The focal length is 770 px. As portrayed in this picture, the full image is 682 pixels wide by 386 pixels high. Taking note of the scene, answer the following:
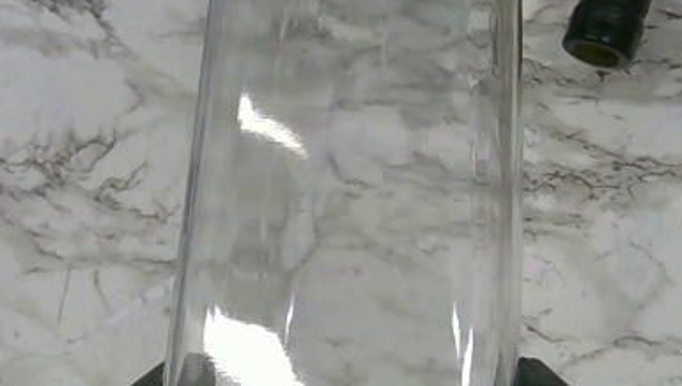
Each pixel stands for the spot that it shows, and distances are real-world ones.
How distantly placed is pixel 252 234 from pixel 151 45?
325mm

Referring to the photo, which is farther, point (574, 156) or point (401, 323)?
point (574, 156)

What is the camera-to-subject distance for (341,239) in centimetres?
13.1

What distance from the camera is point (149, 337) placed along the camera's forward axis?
39.5 centimetres

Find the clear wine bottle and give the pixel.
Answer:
(339, 200)

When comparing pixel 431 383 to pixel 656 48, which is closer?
pixel 431 383

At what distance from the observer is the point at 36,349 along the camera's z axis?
0.416 meters

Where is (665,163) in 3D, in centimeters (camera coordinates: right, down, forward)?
(14.2, -1.3, 33.1)

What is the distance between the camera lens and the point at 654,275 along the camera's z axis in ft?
1.054

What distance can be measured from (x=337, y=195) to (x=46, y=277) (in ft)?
1.095

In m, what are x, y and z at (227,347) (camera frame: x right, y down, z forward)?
(-0.019, 0.026, 0.127)

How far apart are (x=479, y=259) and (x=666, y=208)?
22.9 centimetres

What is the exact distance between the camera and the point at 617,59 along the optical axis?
1.019ft

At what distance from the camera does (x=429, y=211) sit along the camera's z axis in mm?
132

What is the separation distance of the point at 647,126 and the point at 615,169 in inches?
0.92

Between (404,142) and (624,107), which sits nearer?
(404,142)

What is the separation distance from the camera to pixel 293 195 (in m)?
0.135

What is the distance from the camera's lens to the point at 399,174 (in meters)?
0.135
